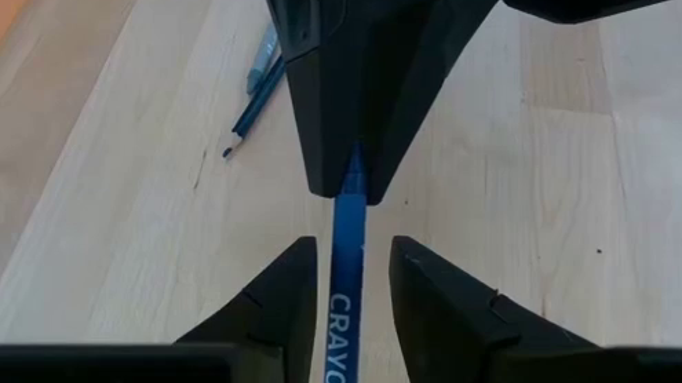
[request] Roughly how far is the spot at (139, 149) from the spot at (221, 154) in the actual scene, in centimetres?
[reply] I get 4.3 centimetres.
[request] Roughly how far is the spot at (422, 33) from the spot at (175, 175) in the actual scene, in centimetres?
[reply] I get 15.4 centimetres.
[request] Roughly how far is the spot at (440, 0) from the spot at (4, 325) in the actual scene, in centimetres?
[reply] I get 21.1 centimetres.
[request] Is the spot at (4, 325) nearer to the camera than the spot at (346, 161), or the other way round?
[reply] The spot at (346, 161).
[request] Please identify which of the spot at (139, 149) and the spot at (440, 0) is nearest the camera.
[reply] The spot at (440, 0) is closest.
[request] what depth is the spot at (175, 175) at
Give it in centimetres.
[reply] I'd say 21.8 centimetres.
